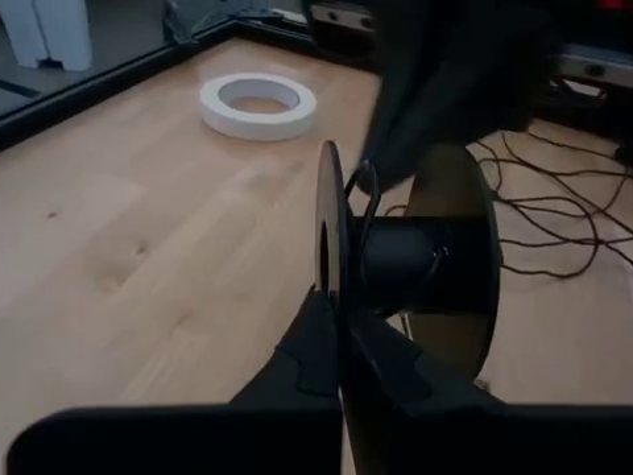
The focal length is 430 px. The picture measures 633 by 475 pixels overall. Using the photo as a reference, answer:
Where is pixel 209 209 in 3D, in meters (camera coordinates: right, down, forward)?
(-0.079, -0.021, 0.311)

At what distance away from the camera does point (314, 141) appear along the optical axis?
0.404m

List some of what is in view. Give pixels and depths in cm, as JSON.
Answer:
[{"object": "small round black puck", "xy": [410, 251], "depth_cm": 12.1}]

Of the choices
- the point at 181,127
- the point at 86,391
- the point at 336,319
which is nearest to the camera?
the point at 336,319

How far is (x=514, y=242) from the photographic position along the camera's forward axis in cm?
32.8

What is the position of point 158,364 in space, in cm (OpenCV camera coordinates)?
(-8.1, 6.5, 21.3)

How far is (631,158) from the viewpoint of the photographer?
1.479ft

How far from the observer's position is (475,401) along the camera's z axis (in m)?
0.058

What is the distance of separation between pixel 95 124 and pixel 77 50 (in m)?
2.276

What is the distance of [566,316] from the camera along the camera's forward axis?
28.2 cm

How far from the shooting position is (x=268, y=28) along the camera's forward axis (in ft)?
1.924

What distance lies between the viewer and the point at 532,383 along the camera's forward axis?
0.240m

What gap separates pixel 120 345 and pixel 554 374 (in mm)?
241

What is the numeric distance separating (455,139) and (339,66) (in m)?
0.423

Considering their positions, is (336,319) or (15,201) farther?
(15,201)

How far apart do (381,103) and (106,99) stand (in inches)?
13.36

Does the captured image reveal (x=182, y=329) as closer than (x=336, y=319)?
No

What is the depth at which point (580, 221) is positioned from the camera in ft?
1.197
